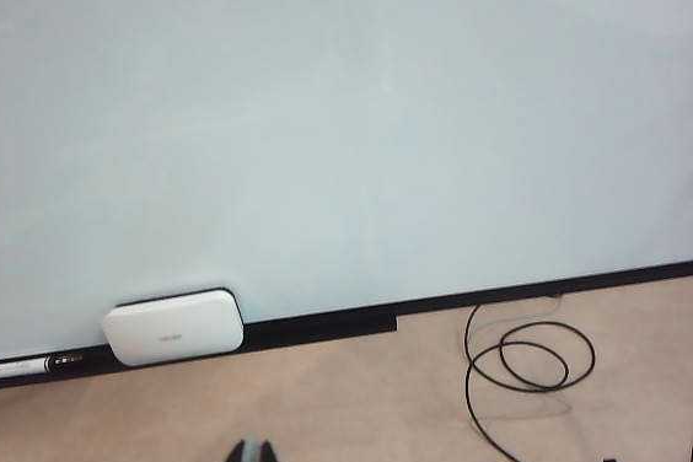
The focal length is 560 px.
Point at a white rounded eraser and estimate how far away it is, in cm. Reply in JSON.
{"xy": [173, 326], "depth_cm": 51.8}
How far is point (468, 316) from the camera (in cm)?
153.2
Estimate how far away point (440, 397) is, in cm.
130.2
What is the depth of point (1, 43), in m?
0.44
